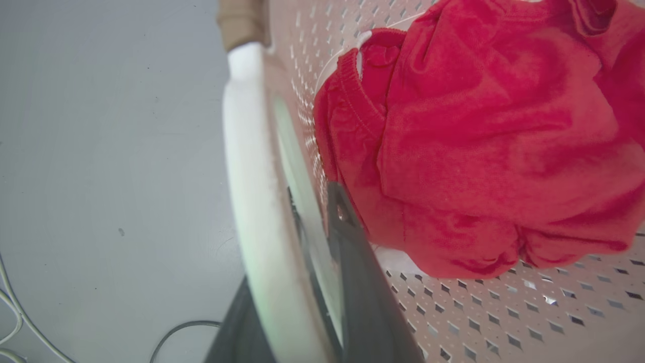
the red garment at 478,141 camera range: 152 mm
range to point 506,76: 151 mm
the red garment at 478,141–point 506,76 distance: 45 mm
